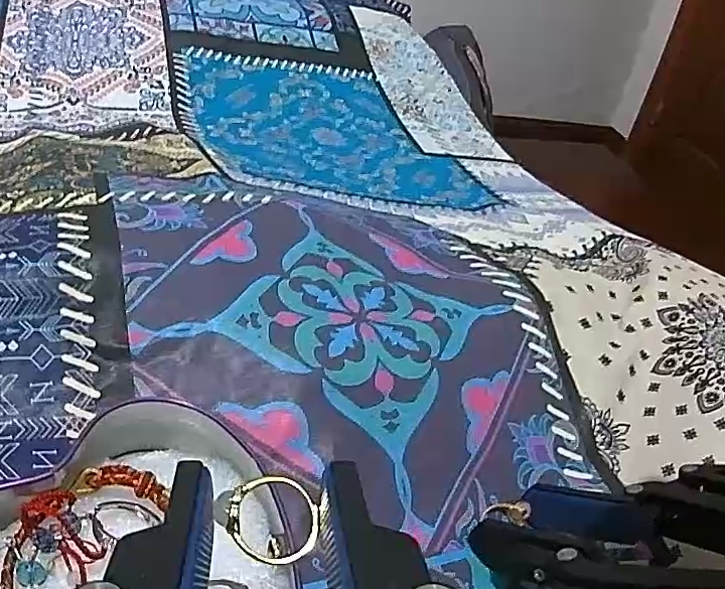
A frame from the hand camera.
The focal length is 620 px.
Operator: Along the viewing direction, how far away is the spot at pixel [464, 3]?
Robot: It's roughly 1591mm from the lens.
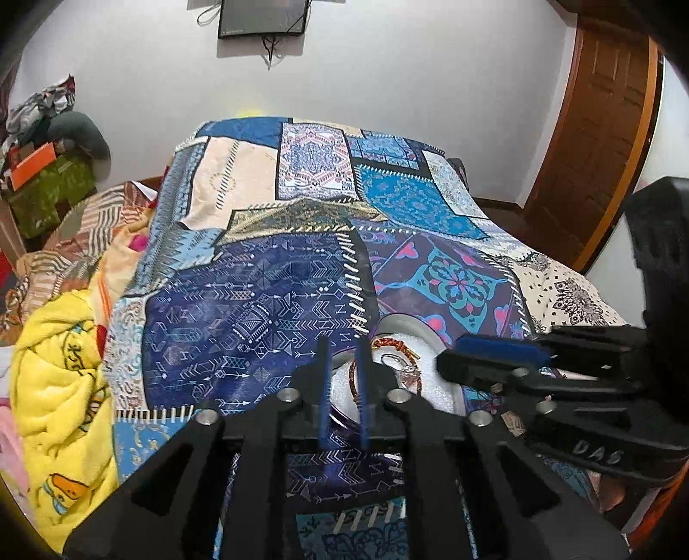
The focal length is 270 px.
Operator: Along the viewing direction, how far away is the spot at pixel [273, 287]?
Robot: It's roughly 223mm from the lens.
